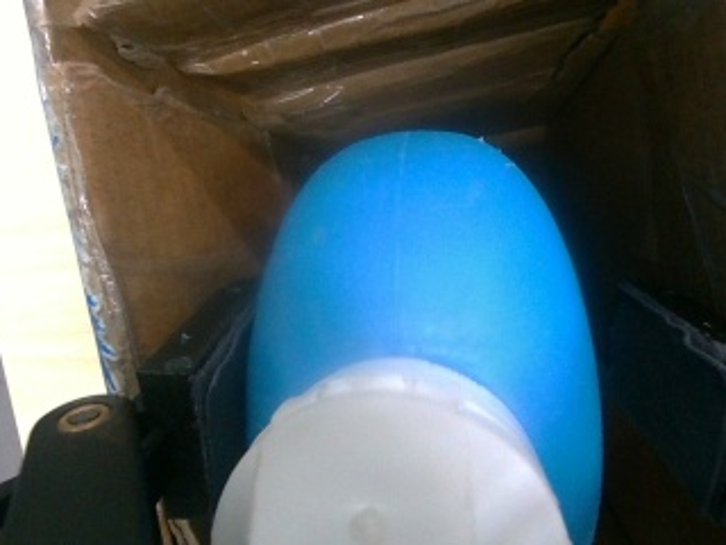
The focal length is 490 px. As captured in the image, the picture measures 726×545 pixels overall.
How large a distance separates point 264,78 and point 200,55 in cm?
1.7

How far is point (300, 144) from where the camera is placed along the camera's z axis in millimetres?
152

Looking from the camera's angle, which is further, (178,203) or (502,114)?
(502,114)

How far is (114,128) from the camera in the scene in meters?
0.082

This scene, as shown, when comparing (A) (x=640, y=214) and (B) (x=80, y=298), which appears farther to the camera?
(B) (x=80, y=298)

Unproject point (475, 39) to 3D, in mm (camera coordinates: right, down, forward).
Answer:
(25, -53, 110)

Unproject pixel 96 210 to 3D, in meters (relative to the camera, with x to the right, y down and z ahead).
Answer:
(-0.039, -0.009, 0.075)

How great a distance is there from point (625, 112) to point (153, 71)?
103 mm

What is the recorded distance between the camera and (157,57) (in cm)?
9.5

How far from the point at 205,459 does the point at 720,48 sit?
0.325ft

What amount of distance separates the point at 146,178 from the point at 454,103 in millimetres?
97

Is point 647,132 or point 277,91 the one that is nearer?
point 647,132

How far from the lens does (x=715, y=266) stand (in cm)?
7.3

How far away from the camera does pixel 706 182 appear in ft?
0.270

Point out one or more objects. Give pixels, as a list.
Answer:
- blue bottle (425,282)
- white cap (391,466)

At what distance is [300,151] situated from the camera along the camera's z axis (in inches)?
6.05

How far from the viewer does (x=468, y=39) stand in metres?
0.109

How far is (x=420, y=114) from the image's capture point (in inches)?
6.09
